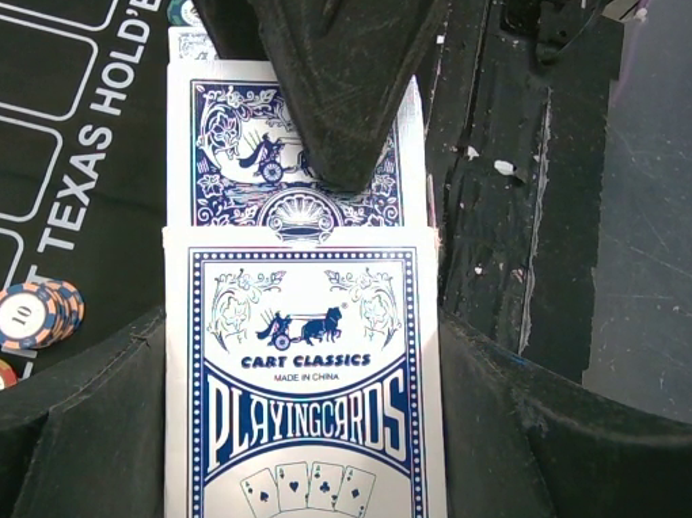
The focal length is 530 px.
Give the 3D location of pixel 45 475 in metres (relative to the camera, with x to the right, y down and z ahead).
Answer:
(-0.041, 0.030, 0.071)

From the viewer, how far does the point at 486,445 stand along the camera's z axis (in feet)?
0.33

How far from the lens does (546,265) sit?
0.42m

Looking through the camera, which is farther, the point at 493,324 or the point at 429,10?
the point at 493,324

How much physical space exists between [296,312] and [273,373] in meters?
0.01

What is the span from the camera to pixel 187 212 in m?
0.12

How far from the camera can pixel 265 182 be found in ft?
0.43

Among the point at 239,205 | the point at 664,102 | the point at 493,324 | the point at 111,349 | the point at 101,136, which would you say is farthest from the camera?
the point at 664,102

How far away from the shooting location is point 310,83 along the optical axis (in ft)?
0.37

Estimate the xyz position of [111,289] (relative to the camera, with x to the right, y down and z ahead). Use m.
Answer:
(-0.157, 0.021, 0.347)

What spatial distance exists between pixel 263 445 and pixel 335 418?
1.7 centimetres

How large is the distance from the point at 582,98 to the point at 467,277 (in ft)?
0.66

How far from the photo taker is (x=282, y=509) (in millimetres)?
114

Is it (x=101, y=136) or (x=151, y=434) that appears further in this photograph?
(x=101, y=136)

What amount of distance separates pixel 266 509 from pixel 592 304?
373mm

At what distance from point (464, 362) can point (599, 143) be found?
414 mm

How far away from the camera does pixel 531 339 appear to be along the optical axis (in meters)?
0.40

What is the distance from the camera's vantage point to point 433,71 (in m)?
0.45

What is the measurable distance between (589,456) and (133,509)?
0.09 metres

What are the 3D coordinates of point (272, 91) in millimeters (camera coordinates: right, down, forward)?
(-19, -43, 134)

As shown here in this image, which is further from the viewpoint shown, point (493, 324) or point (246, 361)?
point (493, 324)

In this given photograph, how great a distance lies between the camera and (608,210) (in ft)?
1.47

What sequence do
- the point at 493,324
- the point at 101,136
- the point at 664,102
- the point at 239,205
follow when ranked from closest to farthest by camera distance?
the point at 239,205 < the point at 101,136 < the point at 493,324 < the point at 664,102
